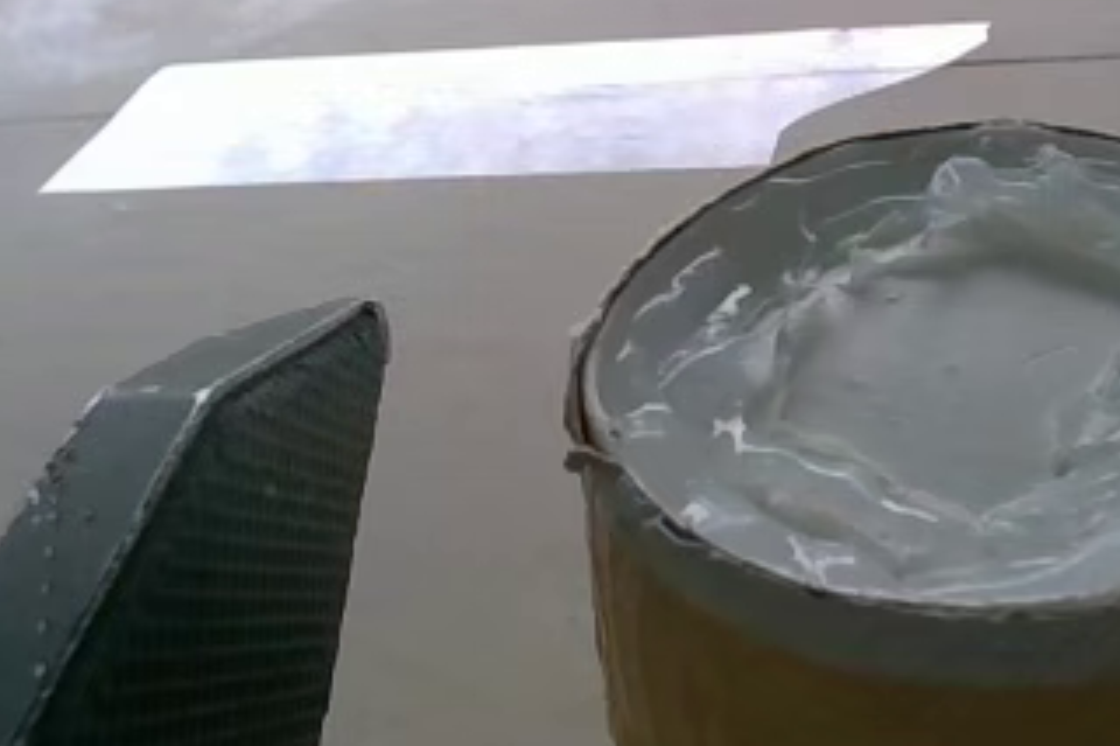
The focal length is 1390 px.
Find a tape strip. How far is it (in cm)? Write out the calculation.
Position in the image: (502, 106)
Endpoints: (96, 136), (869, 94)
Size in the image = √((869 - 96)² + (136 - 94)²) = 774 px
Physical size ≈ 19.8 cm
Distance = focal length · physical size / size in the image = 1390 · 19.8 / 774 = 35.6 cm
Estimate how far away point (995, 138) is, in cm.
10.3
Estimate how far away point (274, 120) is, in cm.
34.6
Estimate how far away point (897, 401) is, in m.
0.086
